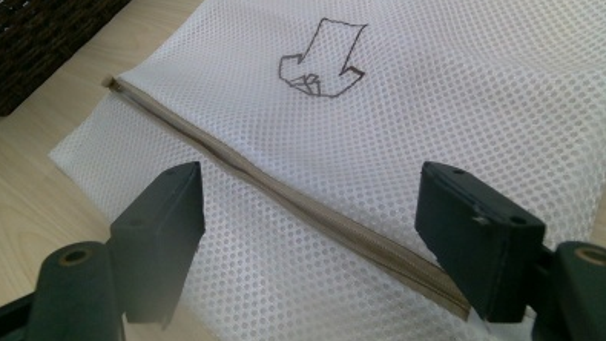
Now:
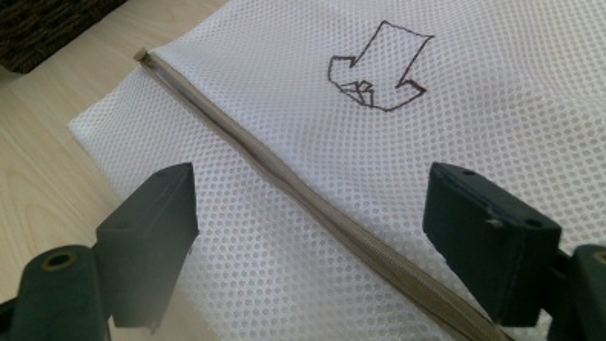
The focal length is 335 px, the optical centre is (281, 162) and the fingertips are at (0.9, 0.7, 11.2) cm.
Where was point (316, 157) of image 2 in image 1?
[271, 147]
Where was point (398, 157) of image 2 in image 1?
[345, 136]
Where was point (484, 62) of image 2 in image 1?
[410, 40]
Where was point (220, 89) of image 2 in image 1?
[180, 100]
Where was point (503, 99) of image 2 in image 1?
[431, 70]
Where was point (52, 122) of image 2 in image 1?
[35, 154]
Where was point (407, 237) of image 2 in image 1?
[372, 213]
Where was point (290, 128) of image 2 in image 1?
[245, 124]
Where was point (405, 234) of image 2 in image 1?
[370, 210]
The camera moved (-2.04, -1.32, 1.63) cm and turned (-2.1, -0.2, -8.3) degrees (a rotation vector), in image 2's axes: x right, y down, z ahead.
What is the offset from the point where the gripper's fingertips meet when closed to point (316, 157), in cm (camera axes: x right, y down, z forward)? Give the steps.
Same point in image 1: (271, 147)
Lens distortion: small
Corrected for the turn = (271, 147) rotated by (2.1, 0.2, 8.3) degrees = (275, 134)
Shift in x = 275 - 316 = -41 px
Pixels from centre = 275 - 281 = -6 px
Depth = (focal length * move right - pixels from centre * move ahead) / shift = (335 * (-2.04) - (-6) * 1.63) / (-41) = (-683.4 - (-9.78)) / (-41) = -673.62 / (-41) = 16.4 cm
Right of the camera = (x - centre x) * depth / focal length = (316 - 281) * 16.4 / 335 = 1.7 cm
Down from the camera = (y - centre y) * depth / focal length = (157 - 162) * 16.4 / 335 = -0.2 cm
From the fingertips = (right, down, depth) - fingertips = (1.7, -0.2, 16.4) - (0.9, 0.7, 11.2) = (0.8, -0.9, 5.2) cm
Between the fingers? no
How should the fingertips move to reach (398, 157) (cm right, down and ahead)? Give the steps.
Same point in image 1: (345, 136)
Lens distortion: small
Corrected for the turn = (345, 136) rotated by (2.1, 0.2, 8.3) degrees = (350, 133)
Shift in x = 350 - 398 = -48 px
Pixels from centre = 350 - 281 = 69 px
Depth = (focal length * move right - pixels from centre * move ahead) / shift = (335 * (-2.04) - 69 * 1.63) / (-48) = (-683.4 - 112.47) / (-48) = -795.87 / (-48) = 16.6 cm
Right of the camera = (x - centre x) * depth / focal length = (398 - 281) * 16.6 / 335 = 5.8 cm
Down from the camera = (y - centre y) * depth / focal length = (157 - 162) * 16.6 / 335 = -0.2 cm
From the fingertips = (right, down, depth) - fingertips = (5.8, -0.2, 16.6) - (0.9, 0.7, 11.2) = (4.9, -0.9, 5.4) cm
Between the fingers? no
